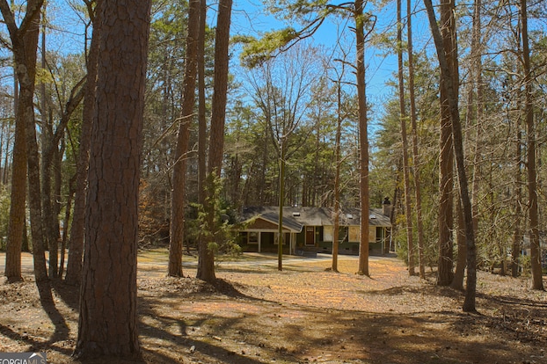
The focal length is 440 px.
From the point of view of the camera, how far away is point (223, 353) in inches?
199

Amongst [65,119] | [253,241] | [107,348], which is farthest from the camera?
[253,241]

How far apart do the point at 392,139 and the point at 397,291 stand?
80.5 ft

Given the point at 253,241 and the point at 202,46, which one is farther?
the point at 253,241

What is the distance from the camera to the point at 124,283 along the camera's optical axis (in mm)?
3693

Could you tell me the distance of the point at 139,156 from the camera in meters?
3.84

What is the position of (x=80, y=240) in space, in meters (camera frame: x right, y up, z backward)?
(-3.67, -1.11, -8.31)

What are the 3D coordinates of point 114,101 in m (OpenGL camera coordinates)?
(-1.37, 0.69, -3.77)

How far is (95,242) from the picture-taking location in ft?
12.0

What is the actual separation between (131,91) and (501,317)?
21.6 feet

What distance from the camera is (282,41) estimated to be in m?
11.8

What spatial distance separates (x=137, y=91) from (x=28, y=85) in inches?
144

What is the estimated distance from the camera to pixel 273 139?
29887 mm

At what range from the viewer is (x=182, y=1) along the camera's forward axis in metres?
16.1

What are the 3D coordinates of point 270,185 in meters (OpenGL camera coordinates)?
(-0.34, -0.34, -48.15)

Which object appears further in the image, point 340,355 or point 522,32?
point 522,32

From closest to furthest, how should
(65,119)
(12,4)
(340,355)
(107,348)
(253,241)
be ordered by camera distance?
(107,348) < (340,355) < (65,119) < (12,4) < (253,241)

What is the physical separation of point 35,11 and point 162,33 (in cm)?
2157

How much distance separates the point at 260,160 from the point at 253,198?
5277mm

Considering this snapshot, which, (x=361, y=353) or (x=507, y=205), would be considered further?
(x=507, y=205)

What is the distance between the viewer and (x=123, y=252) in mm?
3688

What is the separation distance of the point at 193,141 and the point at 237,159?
10180 mm

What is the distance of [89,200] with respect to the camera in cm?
373
